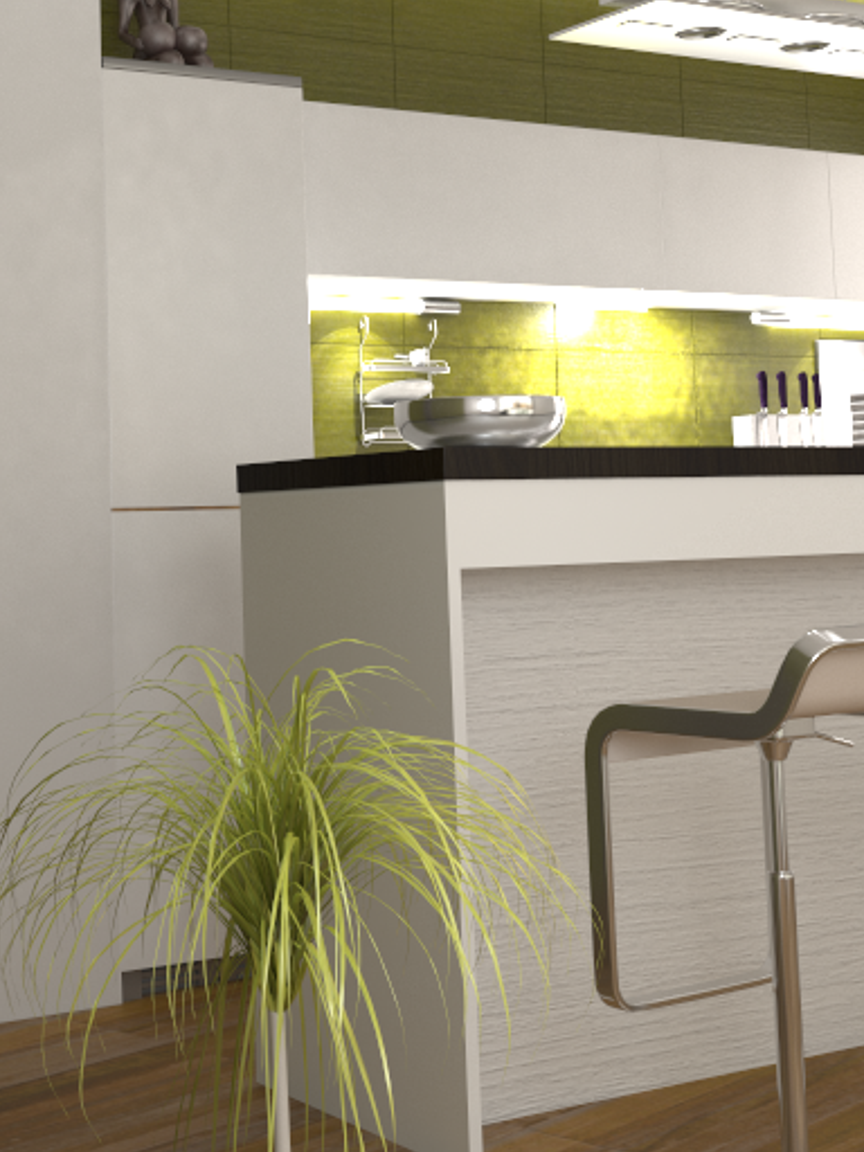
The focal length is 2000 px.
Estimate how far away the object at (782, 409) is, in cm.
585.9
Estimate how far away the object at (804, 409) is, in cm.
590.3
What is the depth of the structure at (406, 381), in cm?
533.0
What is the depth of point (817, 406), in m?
5.921
